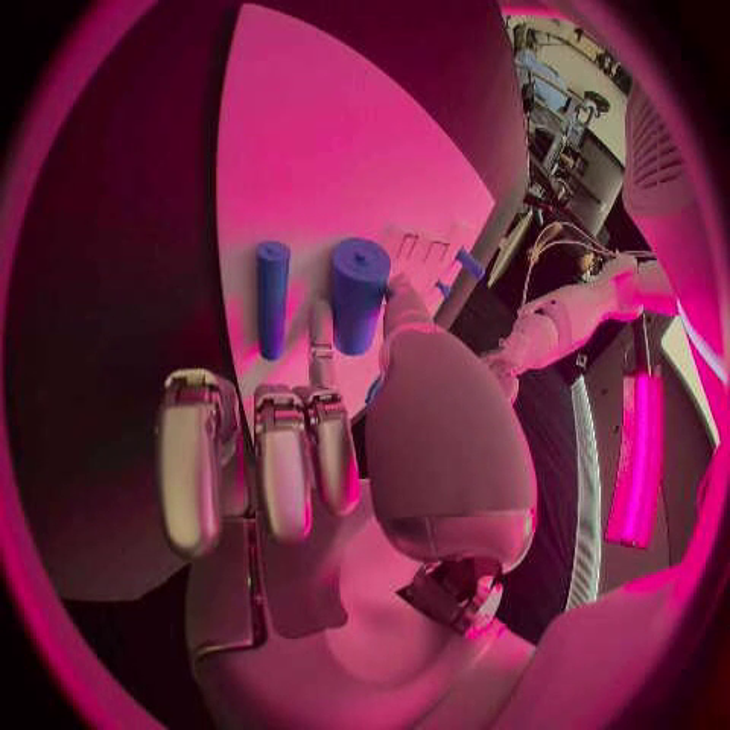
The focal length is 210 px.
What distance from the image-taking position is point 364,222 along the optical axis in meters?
0.114

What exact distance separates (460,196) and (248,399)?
24.7 centimetres

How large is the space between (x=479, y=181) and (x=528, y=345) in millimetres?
284

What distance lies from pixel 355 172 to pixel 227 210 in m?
0.064

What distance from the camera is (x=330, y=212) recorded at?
0.094m

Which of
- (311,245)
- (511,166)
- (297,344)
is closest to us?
(311,245)

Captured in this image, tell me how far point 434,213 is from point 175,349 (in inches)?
8.06

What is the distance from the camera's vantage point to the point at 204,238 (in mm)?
61

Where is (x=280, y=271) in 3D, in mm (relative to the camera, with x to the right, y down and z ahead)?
(-32, -29, 76)

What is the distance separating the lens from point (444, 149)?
0.378 feet

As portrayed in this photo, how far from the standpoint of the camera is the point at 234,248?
7.1 centimetres

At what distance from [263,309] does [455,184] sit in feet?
0.622

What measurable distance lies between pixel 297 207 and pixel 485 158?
0.226 m

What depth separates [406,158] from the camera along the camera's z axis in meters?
0.101

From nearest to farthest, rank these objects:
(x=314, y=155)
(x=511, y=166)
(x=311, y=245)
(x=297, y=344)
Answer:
(x=314, y=155) → (x=311, y=245) → (x=297, y=344) → (x=511, y=166)

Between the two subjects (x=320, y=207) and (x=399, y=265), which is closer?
(x=320, y=207)

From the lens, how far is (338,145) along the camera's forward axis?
0.072m

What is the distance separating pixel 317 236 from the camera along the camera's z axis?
0.321 ft

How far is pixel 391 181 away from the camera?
0.351ft

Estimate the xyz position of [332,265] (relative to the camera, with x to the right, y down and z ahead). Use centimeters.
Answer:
(-1.5, -4.3, 10.8)

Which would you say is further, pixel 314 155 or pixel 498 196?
pixel 498 196

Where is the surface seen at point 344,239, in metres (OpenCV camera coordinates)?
(-0.009, -0.058, 0.112)
